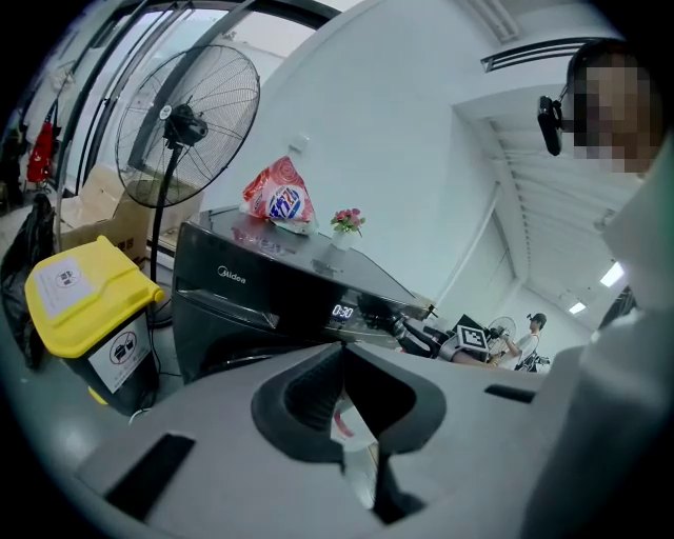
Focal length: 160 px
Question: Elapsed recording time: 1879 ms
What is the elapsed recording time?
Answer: The elapsed recording time is 1879 ms.

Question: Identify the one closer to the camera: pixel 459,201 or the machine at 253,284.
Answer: the machine at 253,284

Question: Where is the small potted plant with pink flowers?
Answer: It is on top of the dark Midea machine.

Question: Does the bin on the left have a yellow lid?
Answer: Yes, the bin on the left has a yellow lid.

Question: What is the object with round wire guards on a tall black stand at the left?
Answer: A pedestal fan

